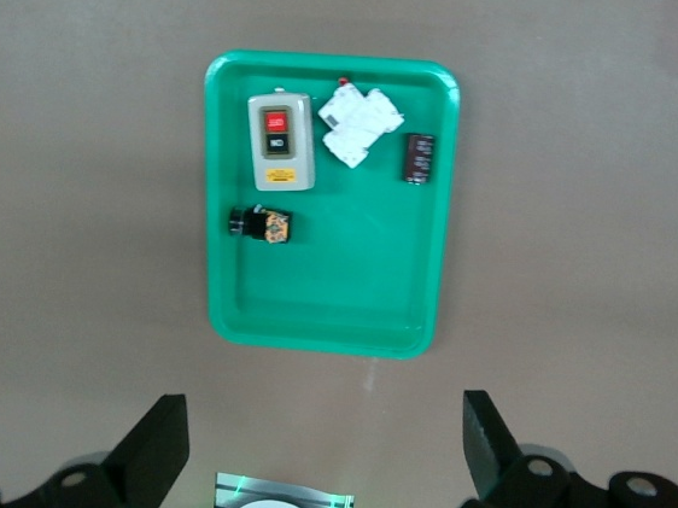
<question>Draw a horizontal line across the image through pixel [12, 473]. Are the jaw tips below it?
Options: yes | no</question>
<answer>no</answer>
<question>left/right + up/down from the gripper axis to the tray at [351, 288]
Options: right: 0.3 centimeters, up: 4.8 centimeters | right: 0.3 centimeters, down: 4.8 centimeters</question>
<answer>right: 0.3 centimeters, down: 4.8 centimeters</answer>
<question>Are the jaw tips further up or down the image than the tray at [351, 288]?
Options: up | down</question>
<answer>down</answer>
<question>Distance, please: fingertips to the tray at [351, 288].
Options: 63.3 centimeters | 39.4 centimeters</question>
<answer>39.4 centimeters</answer>
